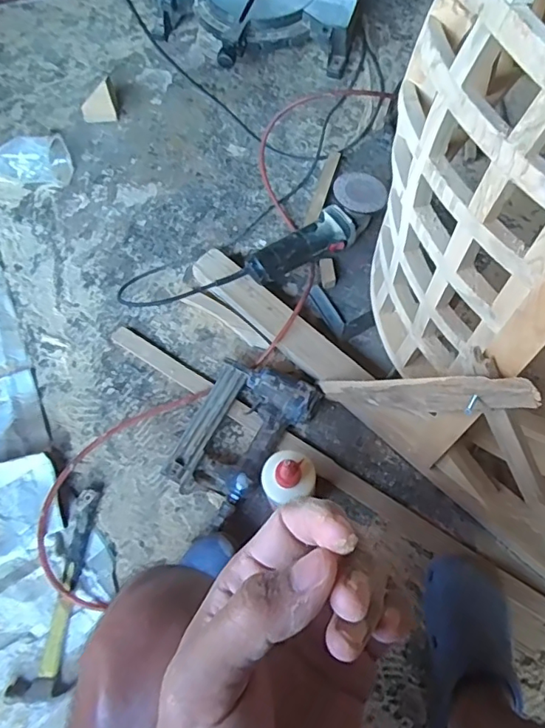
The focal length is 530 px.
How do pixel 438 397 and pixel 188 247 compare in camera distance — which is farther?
pixel 188 247

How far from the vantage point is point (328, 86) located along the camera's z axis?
111.1 centimetres

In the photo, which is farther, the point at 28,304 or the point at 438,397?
the point at 28,304

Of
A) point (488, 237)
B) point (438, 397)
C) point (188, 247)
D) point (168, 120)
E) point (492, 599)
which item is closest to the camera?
point (488, 237)

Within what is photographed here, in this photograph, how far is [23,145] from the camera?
99.6 cm

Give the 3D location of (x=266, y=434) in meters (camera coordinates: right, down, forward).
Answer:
(-0.006, 0.103, 0.807)

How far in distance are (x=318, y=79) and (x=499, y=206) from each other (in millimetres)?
842

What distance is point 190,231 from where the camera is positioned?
3.265 feet

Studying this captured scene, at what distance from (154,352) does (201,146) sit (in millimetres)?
450

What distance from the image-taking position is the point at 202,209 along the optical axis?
3.311ft

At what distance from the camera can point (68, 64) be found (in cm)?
113.8

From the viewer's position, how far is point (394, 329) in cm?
73.9

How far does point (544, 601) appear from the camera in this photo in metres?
0.730

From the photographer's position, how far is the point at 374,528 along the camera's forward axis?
781 millimetres

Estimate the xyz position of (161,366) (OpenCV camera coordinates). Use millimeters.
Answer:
(-180, 0, 897)

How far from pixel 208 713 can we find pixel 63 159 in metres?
1.060

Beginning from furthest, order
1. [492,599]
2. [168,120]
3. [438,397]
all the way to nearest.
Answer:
1. [168,120]
2. [492,599]
3. [438,397]

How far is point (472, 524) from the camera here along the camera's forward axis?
2.532ft

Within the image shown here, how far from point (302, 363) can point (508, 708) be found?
51.2 centimetres

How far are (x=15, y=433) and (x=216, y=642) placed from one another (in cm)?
75.9

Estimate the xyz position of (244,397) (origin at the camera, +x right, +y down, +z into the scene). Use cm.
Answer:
(-4.1, 5.1, 84.9)

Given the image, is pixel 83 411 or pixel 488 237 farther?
pixel 83 411

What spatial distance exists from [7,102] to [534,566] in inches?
51.09
